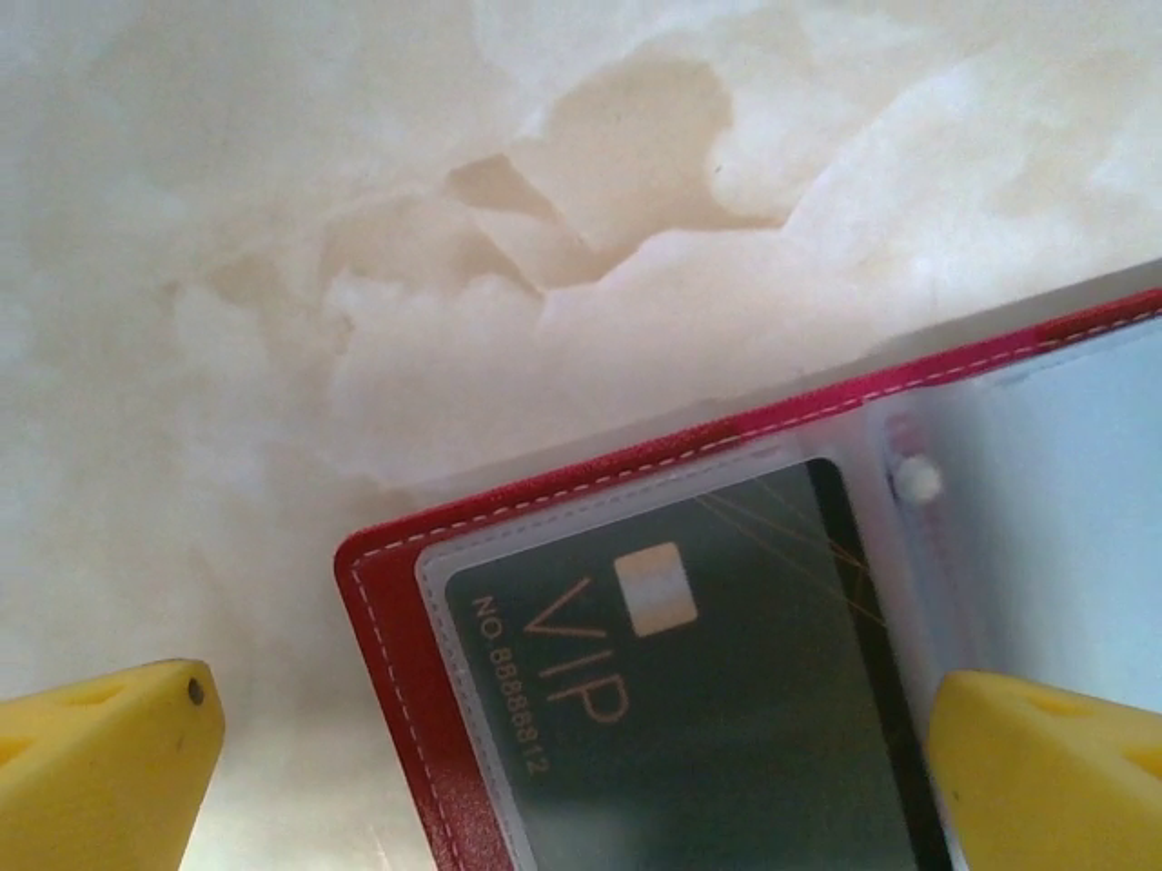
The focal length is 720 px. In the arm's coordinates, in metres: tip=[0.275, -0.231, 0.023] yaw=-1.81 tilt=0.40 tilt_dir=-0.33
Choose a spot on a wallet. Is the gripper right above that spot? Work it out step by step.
Wallet: pixel (667, 652)
Spot straight below the gripper: (575, 701)
Offset right in the image ≈ 0.013 m
Offset up in the image ≈ 0.007 m
Image right, in the arm's axes = (cos(yaw), sin(yaw)) = (cos(-1.81), sin(-1.81)) = (-0.237, -0.972)
Image up, in the arm's axes = (-sin(yaw), cos(yaw)) = (0.972, -0.237)
Move = offset right * image right + offset up * image up = 0.013 * (-0.237, -0.972) + 0.007 * (0.972, -0.237) = (0.004, -0.014) m
Target = tip + move = (0.275, -0.231) + (0.004, -0.014) = (0.279, -0.245) m
Length of the move = sqrt(0.004^2 + (-0.014)^2) = 0.015 m
Lined up (within 0.02 m)? 0.015 < 0.02, so yes
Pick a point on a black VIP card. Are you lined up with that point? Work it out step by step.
Black VIP card: pixel (687, 681)
Spot straight below the gripper: (575, 701)
Offset right in the image ≈ 0.015 m
Offset up in the image ≈ 0.003 m
Image right, in the arm's axes = (cos(yaw), sin(yaw)) = (cos(-1.81), sin(-1.81)) = (-0.237, -0.972)
Image up, in the arm's axes = (-sin(yaw), cos(yaw)) = (0.972, -0.237)
Move = offset right * image right + offset up * image up = 0.015 * (-0.237, -0.972) + 0.003 * (0.972, -0.237) = (-0.001, -0.015) m
Target = tip + move = (0.275, -0.231) + (-0.001, -0.015) = (0.274, -0.246) m
Length of the move = sqrt((-0.001)^2 + (-0.015)^2) = 0.015 m
Lined up (within 0.02 m)? 0.015 < 0.02, so yes
